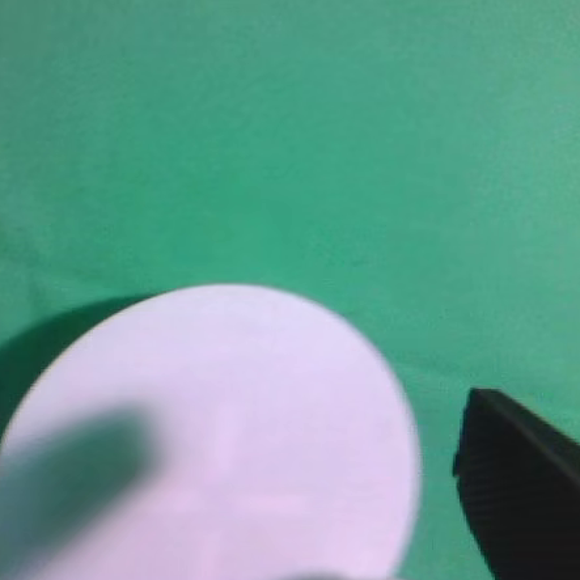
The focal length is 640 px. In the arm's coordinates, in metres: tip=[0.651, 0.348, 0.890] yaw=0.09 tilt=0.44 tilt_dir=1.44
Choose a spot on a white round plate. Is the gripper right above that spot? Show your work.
White round plate: at (269, 418)
Going straight down, the gripper lands at: (202, 388)
Gap right in the image ≈ 0.020 m
Gap up in the image ≈ -0.009 m
Image right, in the arm's axes = (cos(yaw), sin(yaw)) = (cos(0.09), sin(0.09)) = (0.996, 0.090)
Image up, in the arm's axes = (-sin(yaw), cos(yaw)) = (-0.090, 0.996)
Move = gap right × image right + gap up × image up = 0.020 × (0.996, 0.090) + (-0.009) × (-0.090, 0.996) = (0.021, -0.007) m
Goal = tip + move = (0.651, 0.348) + (0.021, -0.007) = (0.672, 0.341) m
Distance to move = √(0.021² + (-0.007)²) = 0.022 m
Lined up (within 0.02 m)? 0.022 ≥ 0.02, so no
